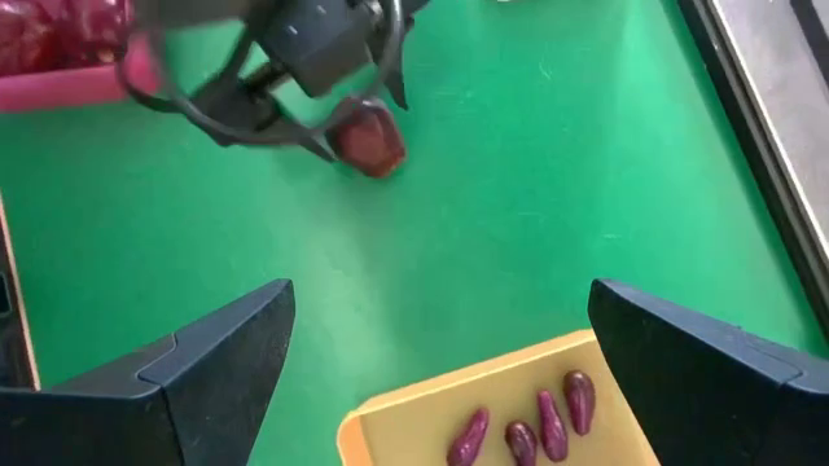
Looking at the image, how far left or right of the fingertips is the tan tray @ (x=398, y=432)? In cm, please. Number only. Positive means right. -2.7
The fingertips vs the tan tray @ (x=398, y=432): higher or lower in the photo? higher
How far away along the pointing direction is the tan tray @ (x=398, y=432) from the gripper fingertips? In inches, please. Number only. 7.8
